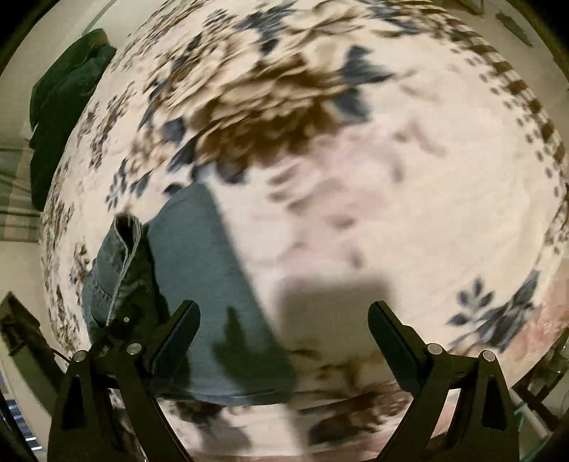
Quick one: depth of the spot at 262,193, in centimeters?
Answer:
17.9
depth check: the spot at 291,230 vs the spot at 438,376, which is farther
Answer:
spot at 291,230
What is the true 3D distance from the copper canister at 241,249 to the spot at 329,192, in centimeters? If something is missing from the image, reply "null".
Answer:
null
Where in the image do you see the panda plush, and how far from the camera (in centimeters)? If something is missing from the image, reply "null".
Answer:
null
